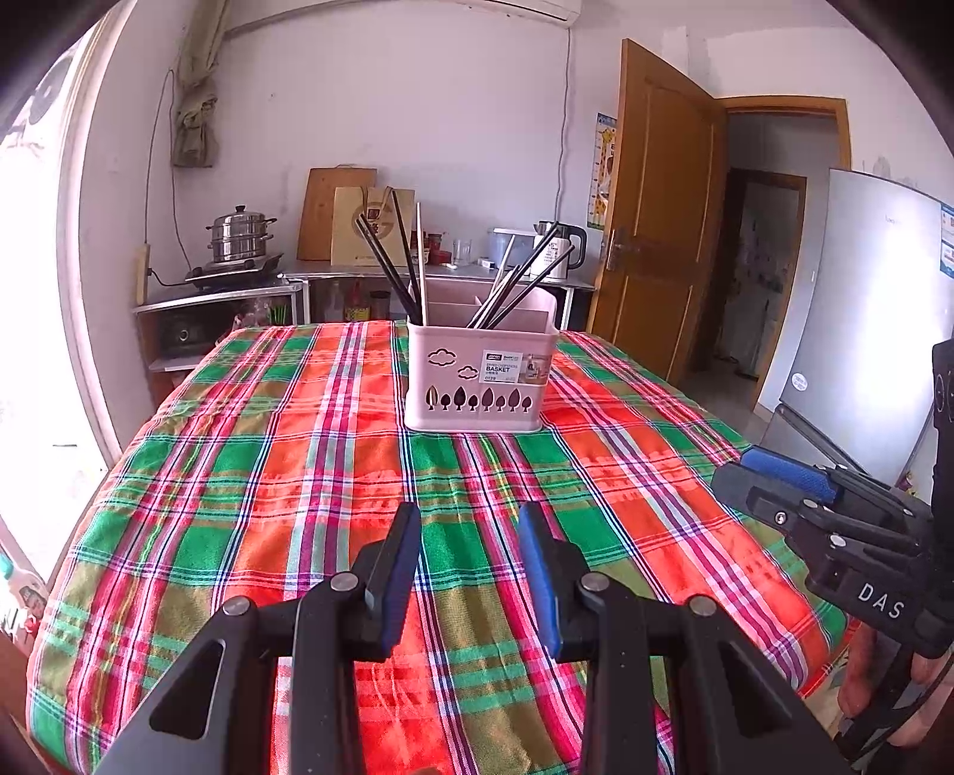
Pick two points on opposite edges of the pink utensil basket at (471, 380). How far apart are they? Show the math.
Actual size ≈ 13.8 cm
Edge pixels: (409, 354), (550, 362)
Size in pixels = √((550 - 409)² + (362 - 354)²) = 141 px
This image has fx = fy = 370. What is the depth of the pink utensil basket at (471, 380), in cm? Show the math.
Distance from the camera = focal length · actual size / size in pixels = 370 · 13.8 / 141 = 36.2 cm
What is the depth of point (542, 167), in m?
1.48
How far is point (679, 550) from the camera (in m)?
0.25
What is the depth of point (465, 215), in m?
1.53
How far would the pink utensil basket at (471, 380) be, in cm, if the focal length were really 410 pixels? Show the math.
Distance from the camera = focal length · actual size / size in pixels = 410 · 13.8 / 141 = 40.1 cm
